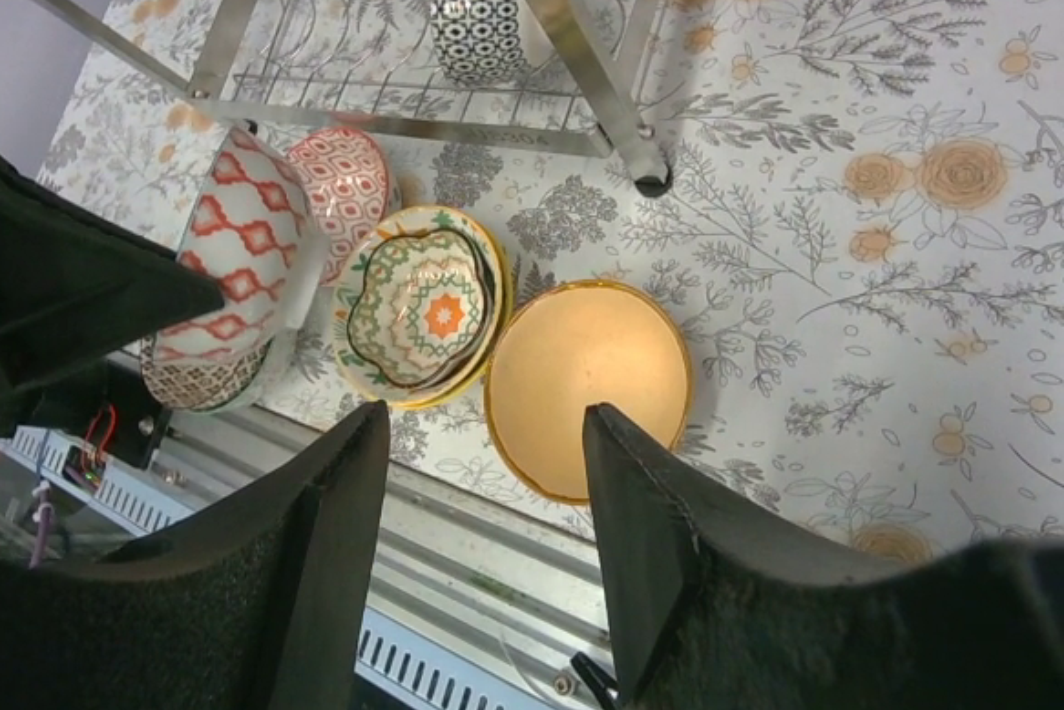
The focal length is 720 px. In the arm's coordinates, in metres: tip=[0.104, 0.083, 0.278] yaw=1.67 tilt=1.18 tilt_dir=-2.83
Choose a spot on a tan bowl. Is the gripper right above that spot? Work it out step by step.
Tan bowl: at (586, 344)
Going straight down, the gripper lands at: (720, 452)
Gap right in the image ≈ -0.065 m
Gap up in the image ≈ 0.062 m
Image right, in the arm's axes = (cos(yaw), sin(yaw)) = (cos(1.67), sin(1.67)) = (-0.099, 0.995)
Image up, in the arm's axes = (-sin(yaw), cos(yaw)) = (-0.995, -0.099)
Move = gap right * image right + gap up * image up = -0.065 * (-0.099, 0.995) + 0.062 * (-0.995, -0.099) = (-0.055, -0.071) m
Goal = tip + move = (0.104, 0.083) + (-0.055, -0.071) = (0.049, 0.012) m
Distance to move = sqrt((-0.055)^2 + (-0.071)^2) = 0.090 m
Lined up (within 0.02 m)? 0.090 >= 0.02, so no
